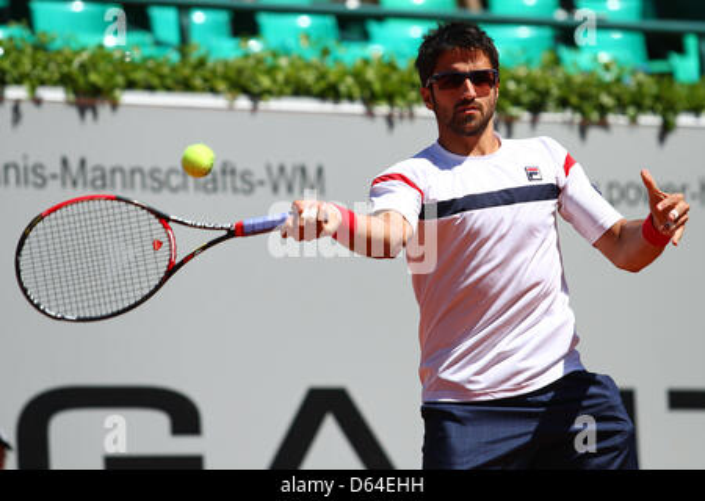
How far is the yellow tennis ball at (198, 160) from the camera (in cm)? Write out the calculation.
Edge pixels: (198, 143), (198, 178)
Real size ≈ 12.6 cm
Size in the image = 178 - 143 = 35 px
Focal length ≈ 2020 px
Distance = focal length * real size / size in the image = 2020 * 12.6 / 35 = 727.2 cm
